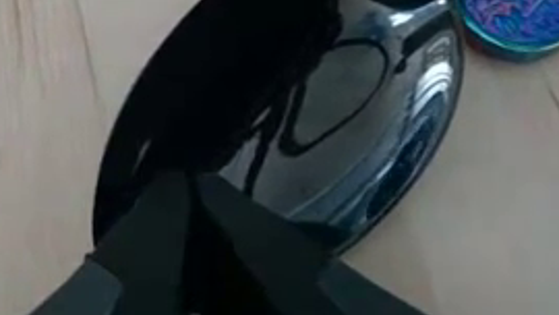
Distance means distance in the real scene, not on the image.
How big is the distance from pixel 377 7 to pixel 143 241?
0.198ft

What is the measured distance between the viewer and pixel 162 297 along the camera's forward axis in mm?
67

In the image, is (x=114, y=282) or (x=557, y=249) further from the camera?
(x=557, y=249)

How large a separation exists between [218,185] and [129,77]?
3.0 centimetres

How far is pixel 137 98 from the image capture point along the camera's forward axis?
11.3 centimetres

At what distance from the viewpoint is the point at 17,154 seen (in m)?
0.114

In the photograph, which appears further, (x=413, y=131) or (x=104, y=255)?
(x=413, y=131)

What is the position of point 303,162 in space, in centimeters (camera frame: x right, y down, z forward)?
(0.3, 0.1, 11.1)

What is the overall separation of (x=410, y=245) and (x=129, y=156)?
4.6cm

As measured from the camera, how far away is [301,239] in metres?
0.085

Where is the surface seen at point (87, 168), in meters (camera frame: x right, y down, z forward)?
(-0.033, 0.002, 0.113)

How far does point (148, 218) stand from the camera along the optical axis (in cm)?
8.6

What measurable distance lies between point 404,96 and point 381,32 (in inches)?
0.45

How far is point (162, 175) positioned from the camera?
0.105 m

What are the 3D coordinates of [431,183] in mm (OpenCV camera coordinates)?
(23, 4, 112)

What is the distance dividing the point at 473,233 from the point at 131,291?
0.197ft

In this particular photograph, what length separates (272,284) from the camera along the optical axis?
72 millimetres

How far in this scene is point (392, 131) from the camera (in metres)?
0.112

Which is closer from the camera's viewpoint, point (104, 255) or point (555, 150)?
point (104, 255)

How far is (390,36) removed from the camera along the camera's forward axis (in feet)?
0.378

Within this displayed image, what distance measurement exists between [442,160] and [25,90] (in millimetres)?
72
